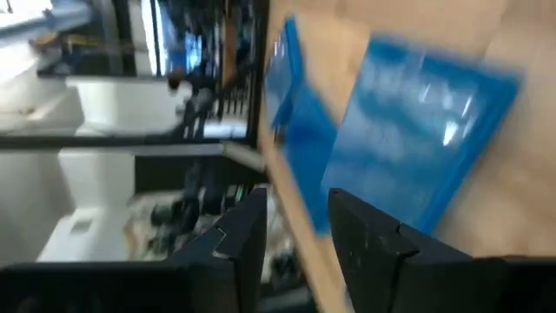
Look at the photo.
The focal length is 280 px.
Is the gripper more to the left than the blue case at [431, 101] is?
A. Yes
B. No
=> A
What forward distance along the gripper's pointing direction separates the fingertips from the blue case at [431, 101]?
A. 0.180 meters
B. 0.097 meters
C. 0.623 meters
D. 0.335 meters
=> B
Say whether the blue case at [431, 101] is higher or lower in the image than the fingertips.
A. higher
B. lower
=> A
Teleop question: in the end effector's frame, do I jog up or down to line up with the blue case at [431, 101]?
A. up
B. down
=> A
